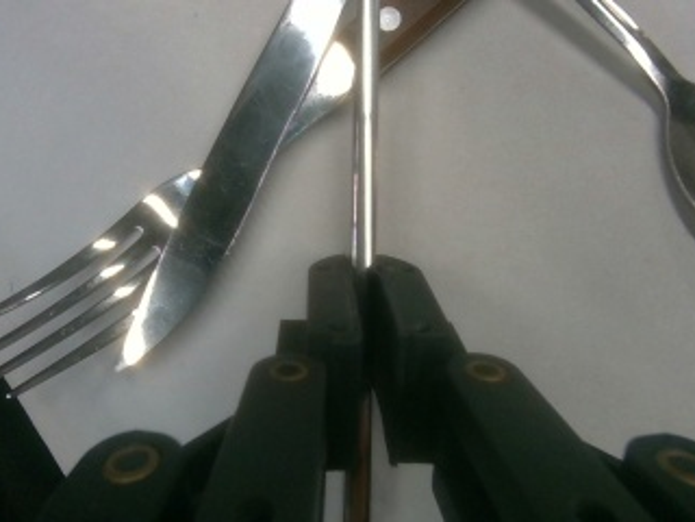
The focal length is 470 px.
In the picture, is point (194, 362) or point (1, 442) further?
point (1, 442)

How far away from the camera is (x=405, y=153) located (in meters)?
0.115

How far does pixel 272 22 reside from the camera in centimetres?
11.8

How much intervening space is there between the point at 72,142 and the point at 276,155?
0.174 feet

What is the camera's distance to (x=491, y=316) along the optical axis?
0.370ft

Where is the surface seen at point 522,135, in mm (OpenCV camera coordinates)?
(42, -30, 115)

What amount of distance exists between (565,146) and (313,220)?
62 mm

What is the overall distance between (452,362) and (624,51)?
0.313ft

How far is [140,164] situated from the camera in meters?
0.115

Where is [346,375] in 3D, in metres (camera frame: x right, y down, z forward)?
(0.000, 0.016, 0.065)

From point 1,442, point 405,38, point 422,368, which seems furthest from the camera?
point 1,442

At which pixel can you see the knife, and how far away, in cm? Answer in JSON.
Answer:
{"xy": [229, 185], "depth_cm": 10.7}

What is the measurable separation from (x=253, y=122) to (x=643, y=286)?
0.322 ft

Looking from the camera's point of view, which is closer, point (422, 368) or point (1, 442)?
point (422, 368)

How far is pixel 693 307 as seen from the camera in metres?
0.113

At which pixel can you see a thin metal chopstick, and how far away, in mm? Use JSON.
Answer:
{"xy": [363, 131], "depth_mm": 112}

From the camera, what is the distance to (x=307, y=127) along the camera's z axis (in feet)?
0.364

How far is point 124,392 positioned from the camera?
112mm

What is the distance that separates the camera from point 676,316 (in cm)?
11.3
